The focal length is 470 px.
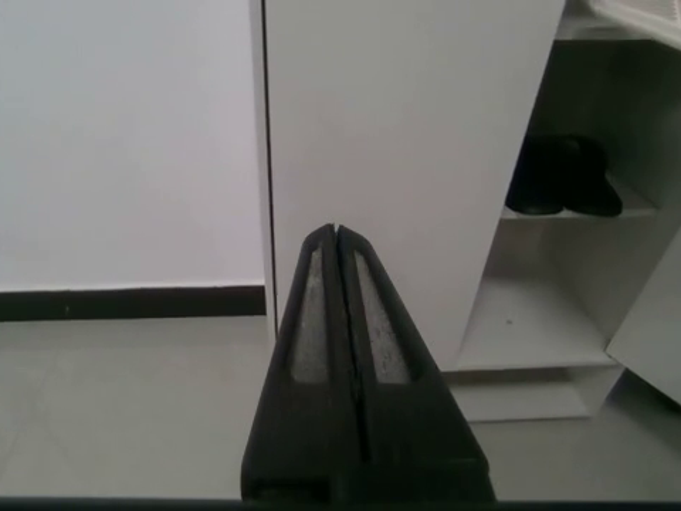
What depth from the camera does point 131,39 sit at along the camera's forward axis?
553 millimetres

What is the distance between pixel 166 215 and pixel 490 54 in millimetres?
511

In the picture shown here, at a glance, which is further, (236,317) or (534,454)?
(236,317)

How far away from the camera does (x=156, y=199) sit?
0.684 metres

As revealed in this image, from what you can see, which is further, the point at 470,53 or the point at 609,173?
the point at 609,173

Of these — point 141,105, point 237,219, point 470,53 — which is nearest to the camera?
point 470,53

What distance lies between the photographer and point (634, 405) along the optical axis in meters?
0.755

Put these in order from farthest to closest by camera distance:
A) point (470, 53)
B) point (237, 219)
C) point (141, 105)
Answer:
point (237, 219) → point (141, 105) → point (470, 53)

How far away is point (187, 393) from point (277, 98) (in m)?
0.513

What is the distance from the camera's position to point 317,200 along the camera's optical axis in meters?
0.427

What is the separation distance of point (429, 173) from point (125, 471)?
21.71 inches

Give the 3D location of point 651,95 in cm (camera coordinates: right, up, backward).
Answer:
(36.1, 18.6, -57.6)

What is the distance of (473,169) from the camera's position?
439 millimetres

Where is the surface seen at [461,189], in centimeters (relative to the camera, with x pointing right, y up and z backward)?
(11.3, 6.2, -45.0)

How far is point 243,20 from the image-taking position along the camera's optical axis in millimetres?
558

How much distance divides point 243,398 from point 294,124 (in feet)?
1.553

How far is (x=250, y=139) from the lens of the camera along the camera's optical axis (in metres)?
0.649

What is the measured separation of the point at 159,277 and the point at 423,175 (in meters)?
0.518

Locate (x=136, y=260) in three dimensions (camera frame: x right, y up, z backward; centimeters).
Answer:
(-33.5, -0.8, -74.3)

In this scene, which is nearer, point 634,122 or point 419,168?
point 419,168

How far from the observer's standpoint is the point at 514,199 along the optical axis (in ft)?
1.825

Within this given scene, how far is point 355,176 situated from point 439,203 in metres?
0.090

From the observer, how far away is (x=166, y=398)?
2.281 feet
